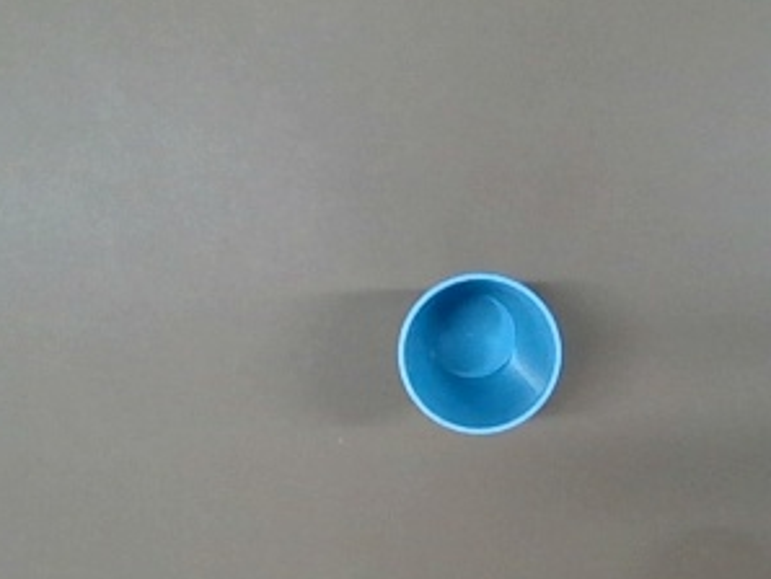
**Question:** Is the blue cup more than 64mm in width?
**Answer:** Yes

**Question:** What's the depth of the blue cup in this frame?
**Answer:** Maybe 610mm.

